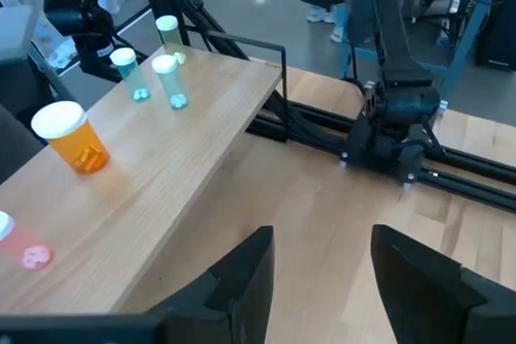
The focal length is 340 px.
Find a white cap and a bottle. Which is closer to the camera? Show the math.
White cap: at (60, 118), depth ≈ 31.7 cm
Bottle: at (124, 57), depth ≈ 38.7 cm
Compare the depths: 31.7 < 38.7
Closer to the camera: white cap
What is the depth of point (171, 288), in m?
0.432
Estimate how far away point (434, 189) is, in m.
0.522
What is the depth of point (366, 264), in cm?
44.9
